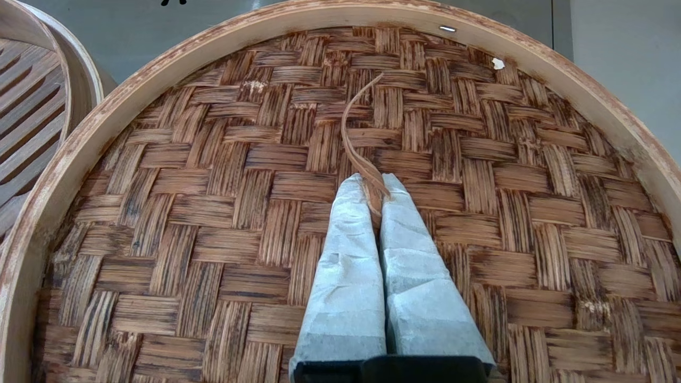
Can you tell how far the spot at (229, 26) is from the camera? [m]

Around 0.180m.

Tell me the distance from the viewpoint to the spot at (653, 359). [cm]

Depth: 11.8cm.

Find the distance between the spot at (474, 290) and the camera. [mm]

Roughly 127mm from the viewpoint.

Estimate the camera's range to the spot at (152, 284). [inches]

The depth is 5.2in.

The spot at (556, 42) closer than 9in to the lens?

no

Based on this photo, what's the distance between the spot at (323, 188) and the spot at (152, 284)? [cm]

Roughly 7.6cm.

